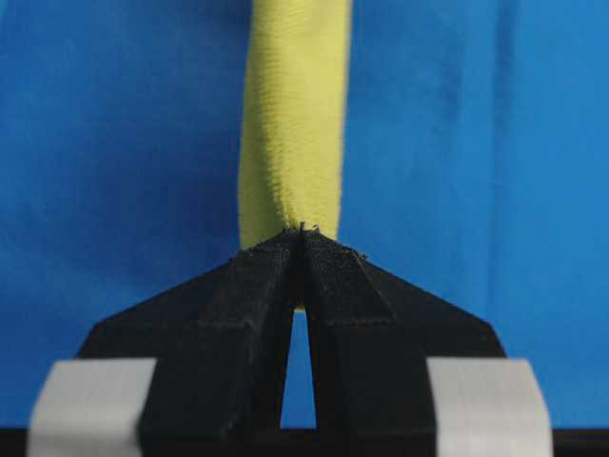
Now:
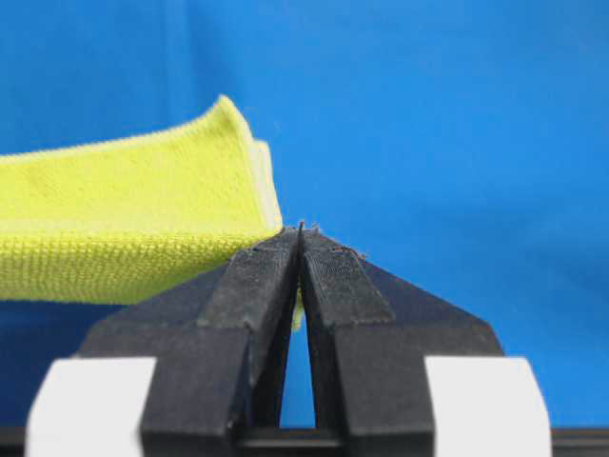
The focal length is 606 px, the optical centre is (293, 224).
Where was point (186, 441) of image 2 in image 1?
on the gripper
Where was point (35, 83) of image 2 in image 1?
out of view
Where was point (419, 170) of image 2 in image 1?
out of view
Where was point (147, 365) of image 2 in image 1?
on the gripper
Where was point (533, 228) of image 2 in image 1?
out of view
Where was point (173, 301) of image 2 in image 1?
on the gripper
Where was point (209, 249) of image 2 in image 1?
out of view
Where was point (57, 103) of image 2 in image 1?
out of view
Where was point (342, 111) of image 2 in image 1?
out of view
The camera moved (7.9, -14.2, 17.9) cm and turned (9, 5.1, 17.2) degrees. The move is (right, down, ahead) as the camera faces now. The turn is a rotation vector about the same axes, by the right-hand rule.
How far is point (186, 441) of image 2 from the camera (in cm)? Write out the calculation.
Same point in image 1: it moves with the camera, so can't triangulate
Estimated depth ≈ 7.0 cm
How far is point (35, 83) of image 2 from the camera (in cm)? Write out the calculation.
Same point in image 1: out of view, so can't triangulate
Estimated depth ≈ 23.9 cm
